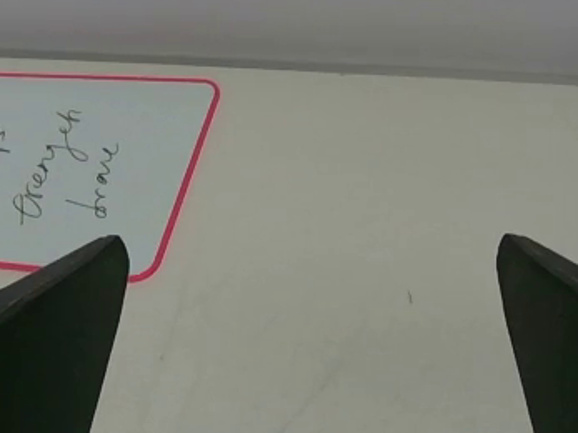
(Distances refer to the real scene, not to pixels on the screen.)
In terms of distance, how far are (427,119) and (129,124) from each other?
0.349 metres

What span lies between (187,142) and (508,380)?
0.422 meters

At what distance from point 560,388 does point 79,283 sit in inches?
3.53

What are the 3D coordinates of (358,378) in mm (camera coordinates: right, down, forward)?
(59, 137, 556)

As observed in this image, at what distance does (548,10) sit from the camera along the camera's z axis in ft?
2.179

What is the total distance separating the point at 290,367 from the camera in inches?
22.48

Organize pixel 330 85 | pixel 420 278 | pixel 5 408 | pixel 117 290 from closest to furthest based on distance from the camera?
pixel 5 408, pixel 117 290, pixel 420 278, pixel 330 85

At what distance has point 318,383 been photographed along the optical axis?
0.559 m

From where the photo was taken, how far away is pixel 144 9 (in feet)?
2.592

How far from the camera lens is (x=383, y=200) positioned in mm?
657

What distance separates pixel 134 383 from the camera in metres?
0.584

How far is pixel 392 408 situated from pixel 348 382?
0.042 meters

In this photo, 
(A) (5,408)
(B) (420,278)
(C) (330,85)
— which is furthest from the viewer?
(C) (330,85)

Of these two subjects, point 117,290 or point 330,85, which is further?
point 330,85

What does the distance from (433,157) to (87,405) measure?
59.1 centimetres

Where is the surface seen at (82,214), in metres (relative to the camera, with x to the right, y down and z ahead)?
(-0.220, -0.003, 0.702)

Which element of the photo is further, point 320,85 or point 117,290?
point 320,85

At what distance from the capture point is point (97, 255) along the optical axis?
13.4cm

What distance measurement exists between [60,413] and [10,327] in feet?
0.087

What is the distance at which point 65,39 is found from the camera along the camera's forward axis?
0.867 meters

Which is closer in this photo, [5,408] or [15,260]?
[5,408]

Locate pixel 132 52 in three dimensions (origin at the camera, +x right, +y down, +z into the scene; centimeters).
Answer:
(-20.7, -21.8, 85.8)

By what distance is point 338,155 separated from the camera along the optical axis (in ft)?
2.300
